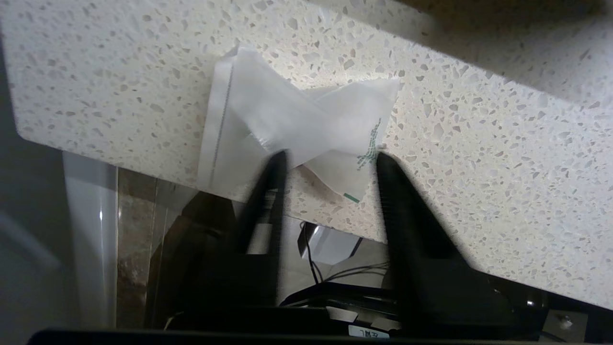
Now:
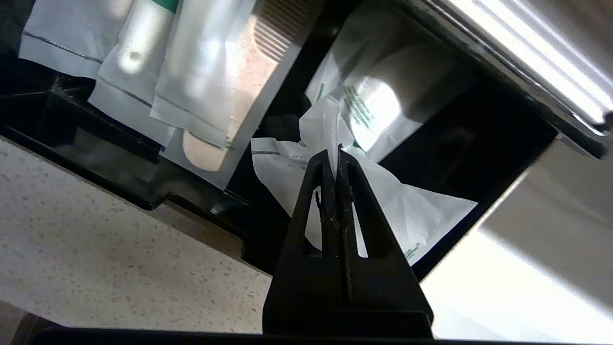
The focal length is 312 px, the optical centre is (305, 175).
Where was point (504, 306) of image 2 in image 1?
out of view
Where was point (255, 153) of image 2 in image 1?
moved
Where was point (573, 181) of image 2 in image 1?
out of view
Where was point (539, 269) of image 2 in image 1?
out of view
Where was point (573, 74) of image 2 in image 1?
out of view
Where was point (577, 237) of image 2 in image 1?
out of view
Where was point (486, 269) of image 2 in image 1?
out of view
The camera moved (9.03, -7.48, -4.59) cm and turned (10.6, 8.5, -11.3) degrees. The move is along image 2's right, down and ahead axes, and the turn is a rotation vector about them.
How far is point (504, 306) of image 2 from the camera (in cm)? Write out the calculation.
Same point in image 1: out of view, so can't triangulate
Depth by eye ≈ 39.6 cm
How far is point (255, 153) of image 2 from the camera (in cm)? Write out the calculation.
Same point in image 1: it moved, so can't triangulate
Depth by eye ≈ 15.2 cm
